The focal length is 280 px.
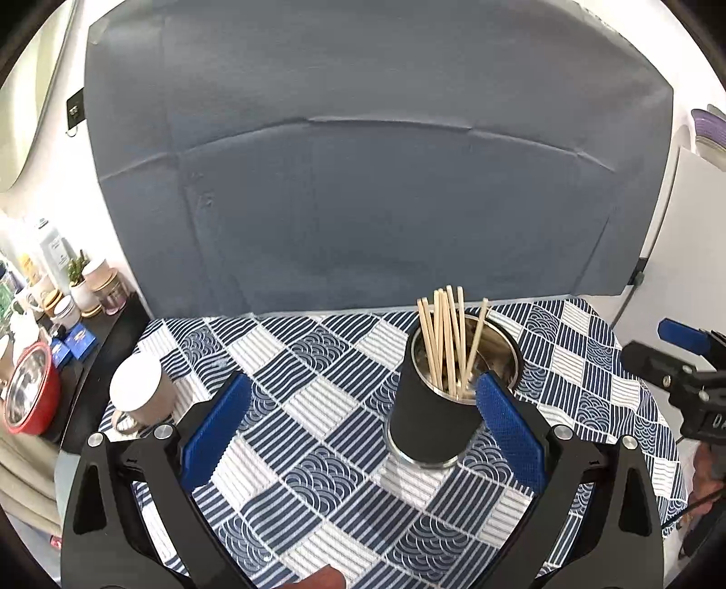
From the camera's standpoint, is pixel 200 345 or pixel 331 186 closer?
pixel 331 186

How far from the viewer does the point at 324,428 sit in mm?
323

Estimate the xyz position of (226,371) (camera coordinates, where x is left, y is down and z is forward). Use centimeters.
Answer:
(20.9, 11.7, 38.4)

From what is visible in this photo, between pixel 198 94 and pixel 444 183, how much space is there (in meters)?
0.355

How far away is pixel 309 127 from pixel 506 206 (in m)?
0.307

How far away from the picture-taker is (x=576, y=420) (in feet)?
0.986

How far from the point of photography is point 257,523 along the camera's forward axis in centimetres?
21.6

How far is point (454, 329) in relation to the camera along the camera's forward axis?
25.5 cm

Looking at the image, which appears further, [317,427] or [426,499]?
[317,427]

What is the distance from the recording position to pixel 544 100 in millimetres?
262

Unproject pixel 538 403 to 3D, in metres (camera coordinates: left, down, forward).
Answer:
(-0.268, 0.162, 0.337)

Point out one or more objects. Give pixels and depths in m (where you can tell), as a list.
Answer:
- wall [41, 181]
- tablecloth [327, 394]: 0.364 m
- dark shelf [102, 345]
- big grey sheet [377, 190]: 0.353 m

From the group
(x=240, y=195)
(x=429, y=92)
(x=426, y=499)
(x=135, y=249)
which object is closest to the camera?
(x=426, y=499)

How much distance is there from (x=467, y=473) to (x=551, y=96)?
0.527 m

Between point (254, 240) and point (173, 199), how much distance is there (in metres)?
0.146

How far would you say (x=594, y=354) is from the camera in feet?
1.304

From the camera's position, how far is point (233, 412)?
9.3 cm

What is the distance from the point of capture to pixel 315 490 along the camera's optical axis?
0.846ft
